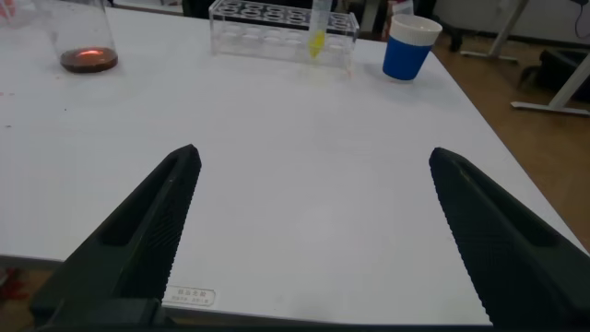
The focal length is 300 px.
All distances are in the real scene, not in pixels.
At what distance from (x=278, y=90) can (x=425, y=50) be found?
9.38 inches

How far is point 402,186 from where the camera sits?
12.62 inches

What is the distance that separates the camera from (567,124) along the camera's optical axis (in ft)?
6.46

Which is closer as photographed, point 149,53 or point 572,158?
point 149,53

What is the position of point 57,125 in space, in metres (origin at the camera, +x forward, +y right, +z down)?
(0.332, -0.264, -0.049)

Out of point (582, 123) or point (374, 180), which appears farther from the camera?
point (582, 123)

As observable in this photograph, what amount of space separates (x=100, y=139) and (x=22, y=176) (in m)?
0.07

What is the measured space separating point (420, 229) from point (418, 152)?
0.12 metres

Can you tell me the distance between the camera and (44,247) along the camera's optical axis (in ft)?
0.74

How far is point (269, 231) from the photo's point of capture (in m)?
0.26

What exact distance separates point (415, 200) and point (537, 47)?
401.3cm

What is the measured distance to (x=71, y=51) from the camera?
39.6cm

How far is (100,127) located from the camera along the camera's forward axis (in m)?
0.34

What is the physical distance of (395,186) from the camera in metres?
0.32

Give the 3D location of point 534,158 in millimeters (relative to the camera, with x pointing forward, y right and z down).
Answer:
(1650, 1347, -62)

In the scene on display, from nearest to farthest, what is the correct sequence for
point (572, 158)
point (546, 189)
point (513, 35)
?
1. point (546, 189)
2. point (572, 158)
3. point (513, 35)

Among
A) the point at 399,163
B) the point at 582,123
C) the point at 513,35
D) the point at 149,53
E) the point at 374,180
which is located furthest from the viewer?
the point at 513,35

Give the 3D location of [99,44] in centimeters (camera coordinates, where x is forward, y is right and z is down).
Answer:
(40.8, -26.7, -17.2)

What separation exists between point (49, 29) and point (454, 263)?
0.54m

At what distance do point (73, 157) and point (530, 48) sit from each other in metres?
4.09

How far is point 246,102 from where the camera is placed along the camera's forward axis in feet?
1.35

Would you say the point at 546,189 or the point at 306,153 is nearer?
the point at 306,153

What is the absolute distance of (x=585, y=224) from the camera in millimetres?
1321
